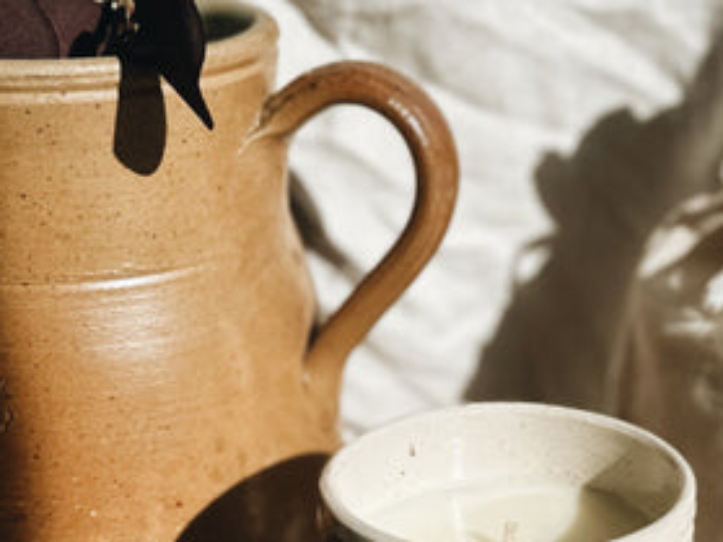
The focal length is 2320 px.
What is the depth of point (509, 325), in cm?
66.8
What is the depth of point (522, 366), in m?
0.676
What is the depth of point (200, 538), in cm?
55.1
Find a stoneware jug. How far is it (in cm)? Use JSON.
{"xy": [94, 395], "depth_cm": 53.2}
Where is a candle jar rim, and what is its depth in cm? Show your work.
Location: (496, 462)
Edges: (322, 491), (693, 486)
Apparent span = √((693 − 322)² + (491 − 486)²) = 371 px
True span ≈ 8.4 cm
Depth = focal length × true span / apparent span = 2320 × 8.4 / 371 = 52.5 cm
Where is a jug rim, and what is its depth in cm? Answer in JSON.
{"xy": [50, 73], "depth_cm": 51.6}
